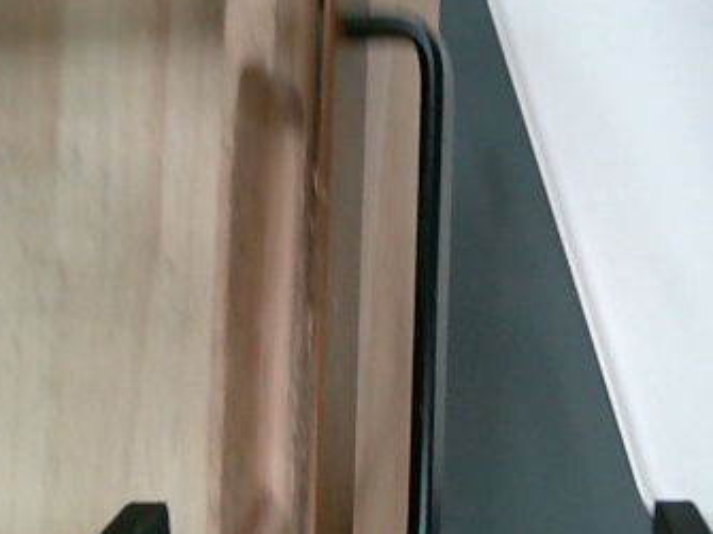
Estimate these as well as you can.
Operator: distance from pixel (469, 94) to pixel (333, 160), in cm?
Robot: Approximately 28.4 cm.
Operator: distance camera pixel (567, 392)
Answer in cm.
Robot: I'd say 46.9 cm.
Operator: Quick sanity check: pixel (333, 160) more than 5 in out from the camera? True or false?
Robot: True
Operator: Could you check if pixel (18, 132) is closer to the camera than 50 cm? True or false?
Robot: True
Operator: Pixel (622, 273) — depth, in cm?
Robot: It's 45.6 cm away.
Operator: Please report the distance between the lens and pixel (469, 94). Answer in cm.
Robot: Approximately 49.0 cm.
